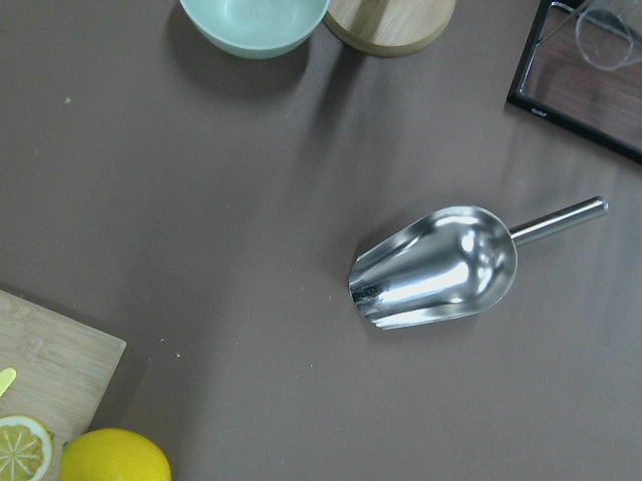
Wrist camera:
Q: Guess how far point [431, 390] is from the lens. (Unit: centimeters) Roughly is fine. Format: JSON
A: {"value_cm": 43}
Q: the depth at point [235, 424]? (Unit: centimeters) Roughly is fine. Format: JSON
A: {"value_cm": 40}
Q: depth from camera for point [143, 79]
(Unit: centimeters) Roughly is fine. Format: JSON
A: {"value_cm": 42}
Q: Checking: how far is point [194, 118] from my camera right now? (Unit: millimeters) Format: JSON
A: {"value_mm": 424}
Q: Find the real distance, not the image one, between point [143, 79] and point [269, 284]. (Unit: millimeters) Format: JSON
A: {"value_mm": 218}
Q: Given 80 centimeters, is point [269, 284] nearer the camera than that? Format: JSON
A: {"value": true}
